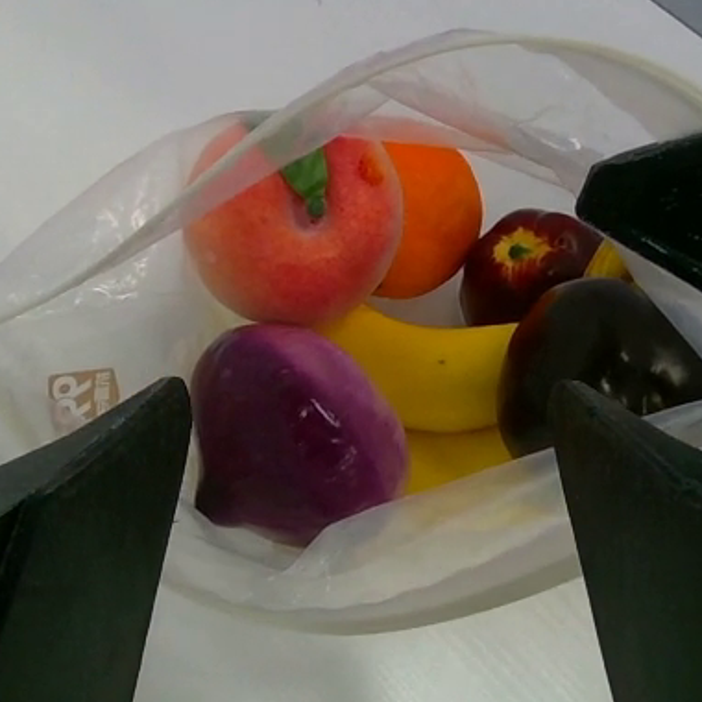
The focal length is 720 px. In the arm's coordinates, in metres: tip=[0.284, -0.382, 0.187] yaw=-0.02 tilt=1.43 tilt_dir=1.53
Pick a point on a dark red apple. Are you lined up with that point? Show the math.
Dark red apple: at (529, 263)
Where the gripper would land if lowered straight down: (338, 497)
Offset right in the image ≈ 0.074 m
Offset up in the image ≈ 0.105 m
Image right, in the arm's axes = (cos(yaw), sin(yaw)) = (cos(-0.02), sin(-0.02)) = (1.000, -0.020)
Image up, in the arm's axes = (-sin(yaw), cos(yaw)) = (0.020, 1.000)
Move = offset right × image right + offset up × image up = 0.074 × (1.000, -0.020) + 0.105 × (0.020, 1.000) = (0.076, 0.104) m
Target = tip + move = (0.284, -0.382) + (0.076, 0.104) = (0.360, -0.278) m
Length of the move = √(0.076² + 0.104²) = 0.129 m
Lined up (within 0.02 m)? 0.129 ≥ 0.02, so no
